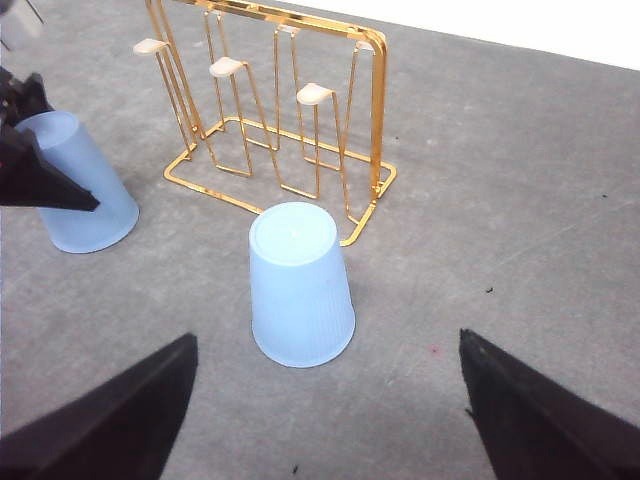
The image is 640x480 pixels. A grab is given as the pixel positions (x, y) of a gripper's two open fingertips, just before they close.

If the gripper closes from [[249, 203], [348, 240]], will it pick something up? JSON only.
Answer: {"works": false, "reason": "slips"}

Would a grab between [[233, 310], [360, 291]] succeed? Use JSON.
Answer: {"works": false, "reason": "slips"}

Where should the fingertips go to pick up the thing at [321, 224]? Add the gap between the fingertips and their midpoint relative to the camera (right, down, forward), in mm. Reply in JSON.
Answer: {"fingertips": [[236, 279], [357, 264]], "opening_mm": 82, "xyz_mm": [-21, 22, 302]}

